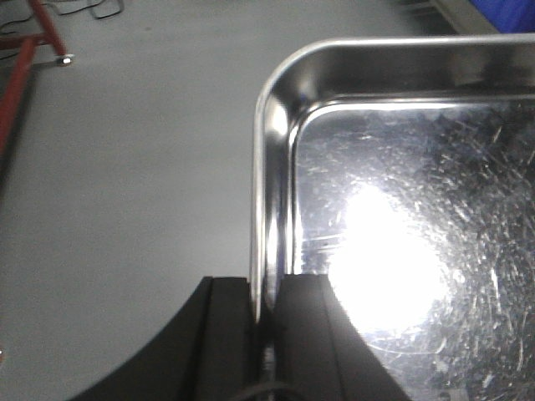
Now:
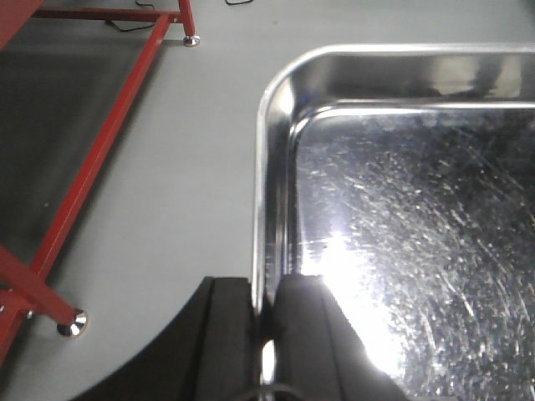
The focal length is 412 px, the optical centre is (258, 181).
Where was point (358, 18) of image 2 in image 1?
[223, 12]
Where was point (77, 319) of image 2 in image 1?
out of view
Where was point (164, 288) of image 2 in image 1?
[77, 300]
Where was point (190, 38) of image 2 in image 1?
[62, 57]
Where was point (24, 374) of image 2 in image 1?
out of view
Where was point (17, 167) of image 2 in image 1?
out of view
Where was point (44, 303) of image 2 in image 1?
out of view
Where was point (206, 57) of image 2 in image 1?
[83, 73]
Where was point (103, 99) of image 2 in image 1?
out of view
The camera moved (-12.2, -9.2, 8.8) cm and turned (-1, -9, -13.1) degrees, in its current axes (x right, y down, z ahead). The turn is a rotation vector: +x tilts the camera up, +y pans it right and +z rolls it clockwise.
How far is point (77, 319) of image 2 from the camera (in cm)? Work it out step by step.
Match in image 1: out of view, so can't triangulate
Depth by eye: about 107.0 cm
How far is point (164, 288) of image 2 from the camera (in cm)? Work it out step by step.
Match in image 1: (77, 300)
Lens distortion: small
With the camera's turn undone = (77, 300) rotated by (1, 9, 13.1) degrees = (130, 251)
Disparity in y = 251 - 288 = -37 px
Pixels from centre = 251 - 181 = 70 px
Depth = (focal length * move down - pixels from centre * move ahead) / disparity = (412 * (-9.2) - 70 * 8.8) / (-37) = (-3790.4 - 616) / (-37) = -4406.4 / (-37) = 119.1 cm
